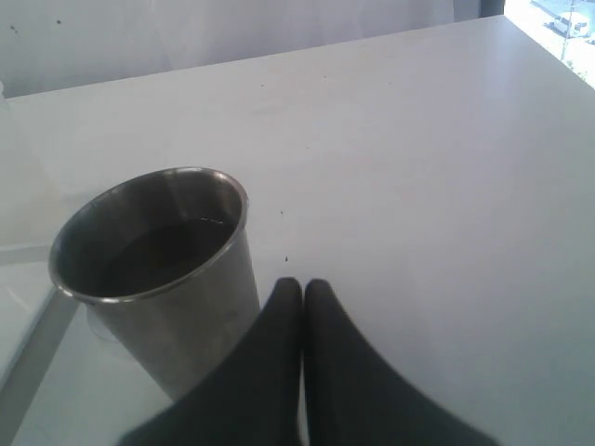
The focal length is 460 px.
Compute the depth of the surface at [592, 223] in camera coordinates. Around 34.9cm.
Is the surface at [469, 177] farther from the camera than the surface at [343, 266], or is it the other way around? Farther: the surface at [469, 177]
Distance of the surface at [72, 30] from the lens? 74.2cm, roughly.
Identify the one closer to the camera: the surface at [410, 211] or the surface at [40, 384]. I'd say the surface at [40, 384].
Estimate how far from the lens the surface at [170, 144] is. Maybe 55.1cm.
Judging from the image, how far is the surface at [410, 211] from the surface at [343, 266]? Straight line: 8.3cm.
